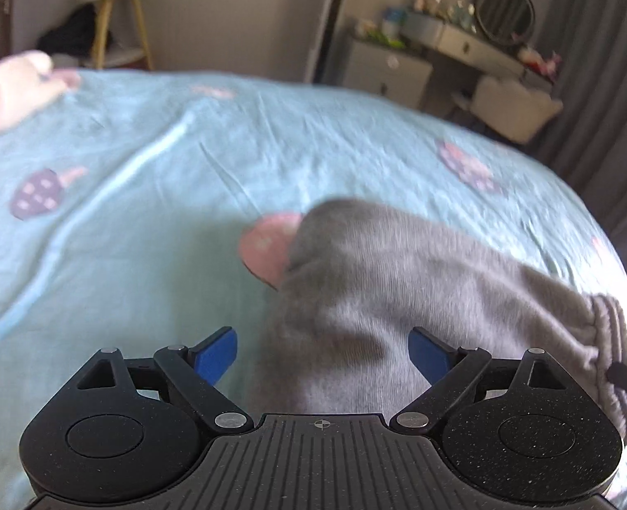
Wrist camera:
How far is the spot at (420,64) from me, looking through this camera in m?
Answer:
Approximately 1.139m.
Can you tell me which is farther away, the spot at (588,240) or the spot at (305,313)?
Answer:
The spot at (588,240) sits farther back.
Can you measure the spot at (497,66) to the spot at (420,64) in m?
Answer:
Roughly 0.407m in a straight line.
Hey, which is nearer the camera, the spot at (349,120) or the spot at (497,66)?
Answer:
The spot at (349,120) is closer.
State how much farther from the camera the spot at (343,171) is than the spot at (184,241). (in m)
Answer:
Just about 0.104m.
Now find how far the spot at (343,171) is from the spot at (305,313). (in m)
Answer:
About 0.224m.
